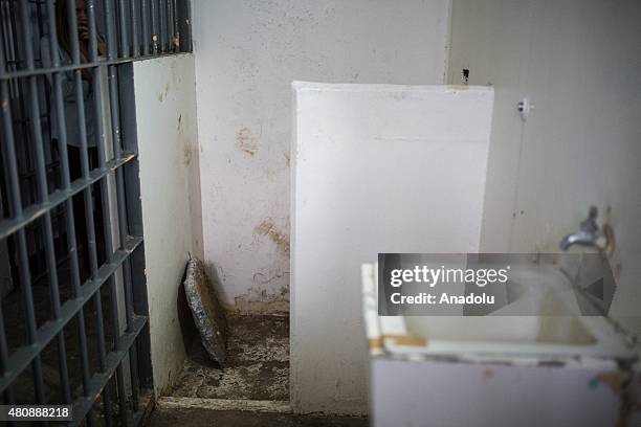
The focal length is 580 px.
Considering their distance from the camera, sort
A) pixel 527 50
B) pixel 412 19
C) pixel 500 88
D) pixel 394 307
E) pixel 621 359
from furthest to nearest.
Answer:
pixel 412 19 > pixel 500 88 > pixel 527 50 > pixel 394 307 > pixel 621 359

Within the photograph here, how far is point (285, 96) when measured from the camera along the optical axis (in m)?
2.96

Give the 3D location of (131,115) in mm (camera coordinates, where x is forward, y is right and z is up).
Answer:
(2014, -660, 342)

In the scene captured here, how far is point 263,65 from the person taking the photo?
292cm

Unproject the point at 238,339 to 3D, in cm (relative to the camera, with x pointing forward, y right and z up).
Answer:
(304, -43, -67)

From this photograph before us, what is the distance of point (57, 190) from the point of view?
5.15 feet

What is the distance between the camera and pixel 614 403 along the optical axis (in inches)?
35.3

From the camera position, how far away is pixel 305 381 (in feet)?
7.43

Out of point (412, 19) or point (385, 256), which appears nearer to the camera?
point (385, 256)

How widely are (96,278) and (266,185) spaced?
143 cm

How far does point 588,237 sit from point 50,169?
296 centimetres

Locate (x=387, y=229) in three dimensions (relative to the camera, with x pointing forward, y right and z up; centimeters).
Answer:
(204, 23, -6)

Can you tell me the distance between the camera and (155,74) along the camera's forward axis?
7.41ft

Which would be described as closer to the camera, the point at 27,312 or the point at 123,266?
the point at 27,312

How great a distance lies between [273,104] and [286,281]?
3.26 feet

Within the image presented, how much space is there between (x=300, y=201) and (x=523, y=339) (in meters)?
1.00

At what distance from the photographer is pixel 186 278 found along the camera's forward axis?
2672mm

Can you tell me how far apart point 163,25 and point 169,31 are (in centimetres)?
9

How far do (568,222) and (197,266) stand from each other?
1.97 meters

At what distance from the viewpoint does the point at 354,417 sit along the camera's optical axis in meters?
2.28

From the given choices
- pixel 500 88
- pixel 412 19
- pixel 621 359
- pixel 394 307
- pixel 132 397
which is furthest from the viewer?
pixel 412 19

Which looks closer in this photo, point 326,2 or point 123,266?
point 123,266

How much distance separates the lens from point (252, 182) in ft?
10.2
